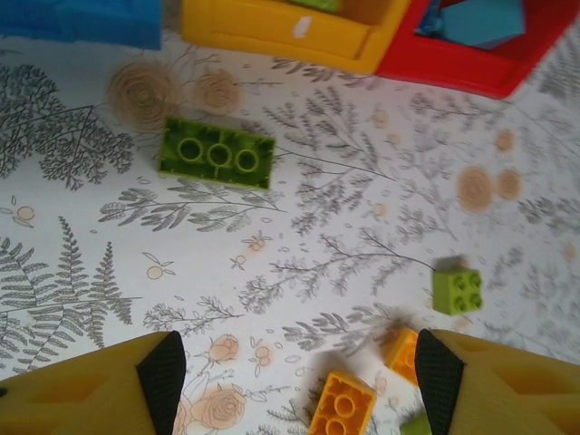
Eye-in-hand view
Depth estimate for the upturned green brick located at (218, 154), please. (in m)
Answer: about 0.203m
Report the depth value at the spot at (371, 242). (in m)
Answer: about 0.262m
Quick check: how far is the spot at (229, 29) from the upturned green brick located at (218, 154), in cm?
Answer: about 6.7cm
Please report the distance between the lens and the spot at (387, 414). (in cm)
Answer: about 27.0cm
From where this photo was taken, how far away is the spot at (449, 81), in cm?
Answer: about 24.5cm
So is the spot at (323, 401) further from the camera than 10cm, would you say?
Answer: yes
